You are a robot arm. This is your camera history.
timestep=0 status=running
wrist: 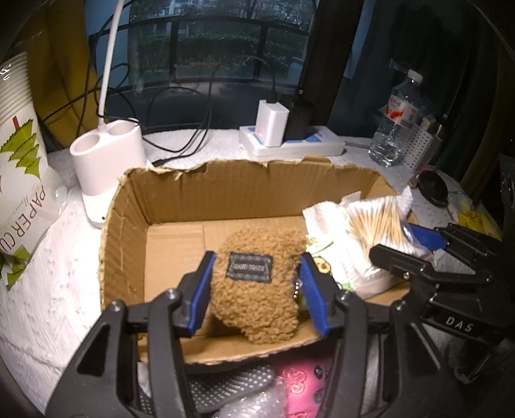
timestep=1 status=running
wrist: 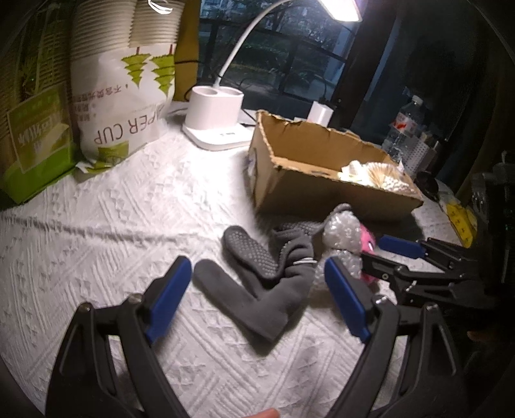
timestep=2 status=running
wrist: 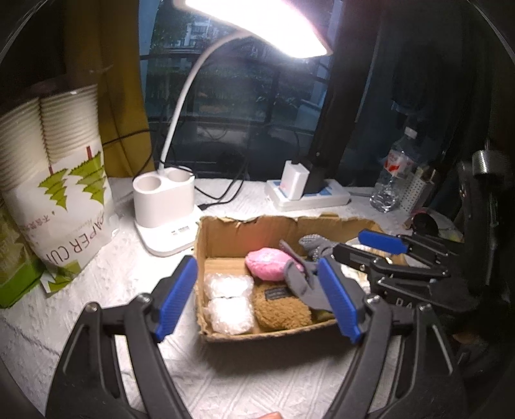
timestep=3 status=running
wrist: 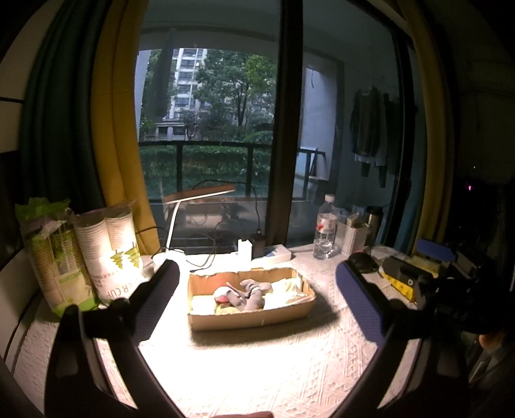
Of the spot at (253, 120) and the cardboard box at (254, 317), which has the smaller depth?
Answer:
The cardboard box at (254, 317)
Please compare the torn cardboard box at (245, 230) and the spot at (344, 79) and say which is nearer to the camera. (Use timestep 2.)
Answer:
The torn cardboard box at (245, 230)
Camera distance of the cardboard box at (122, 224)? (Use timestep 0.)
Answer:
Approximately 116 mm
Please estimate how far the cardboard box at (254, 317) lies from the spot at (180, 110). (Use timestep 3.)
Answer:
Approximately 626 mm
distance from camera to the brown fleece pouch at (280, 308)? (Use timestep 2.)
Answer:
Approximately 168 mm
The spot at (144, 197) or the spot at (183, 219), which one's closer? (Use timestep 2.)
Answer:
The spot at (144, 197)
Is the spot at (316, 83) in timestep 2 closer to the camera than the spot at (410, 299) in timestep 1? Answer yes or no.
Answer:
No
